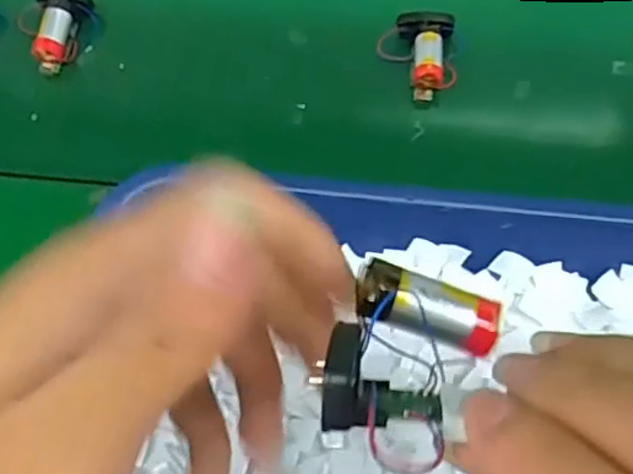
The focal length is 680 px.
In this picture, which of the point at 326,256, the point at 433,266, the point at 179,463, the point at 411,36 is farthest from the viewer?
the point at 411,36

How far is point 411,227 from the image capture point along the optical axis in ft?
1.072

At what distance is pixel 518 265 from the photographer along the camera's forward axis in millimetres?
334

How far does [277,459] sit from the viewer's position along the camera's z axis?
0.960 feet

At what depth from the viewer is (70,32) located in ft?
1.372

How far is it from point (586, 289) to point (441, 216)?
3.24 inches

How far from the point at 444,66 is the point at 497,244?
12.0 cm

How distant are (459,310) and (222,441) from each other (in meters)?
0.082

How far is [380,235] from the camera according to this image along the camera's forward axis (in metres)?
0.336

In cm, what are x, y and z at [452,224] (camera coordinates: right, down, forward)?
(6.5, -0.6, 32.1)

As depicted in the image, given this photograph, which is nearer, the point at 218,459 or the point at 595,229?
the point at 218,459

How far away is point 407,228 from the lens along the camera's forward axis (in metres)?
0.328

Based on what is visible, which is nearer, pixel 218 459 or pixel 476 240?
pixel 218 459

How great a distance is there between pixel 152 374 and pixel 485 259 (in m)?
0.236

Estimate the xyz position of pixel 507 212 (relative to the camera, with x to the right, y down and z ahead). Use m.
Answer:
(0.091, -0.012, 0.320)

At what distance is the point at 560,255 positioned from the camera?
326mm

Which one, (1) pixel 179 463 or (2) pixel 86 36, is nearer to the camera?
(1) pixel 179 463

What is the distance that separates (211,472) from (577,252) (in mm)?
210

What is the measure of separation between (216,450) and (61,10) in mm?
316

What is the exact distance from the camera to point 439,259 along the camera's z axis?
0.335 m

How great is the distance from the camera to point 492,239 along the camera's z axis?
0.327 metres

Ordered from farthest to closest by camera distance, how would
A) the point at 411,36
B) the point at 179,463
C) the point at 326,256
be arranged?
1. the point at 411,36
2. the point at 179,463
3. the point at 326,256

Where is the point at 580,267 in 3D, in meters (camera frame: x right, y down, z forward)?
(0.130, 0.015, 0.328)
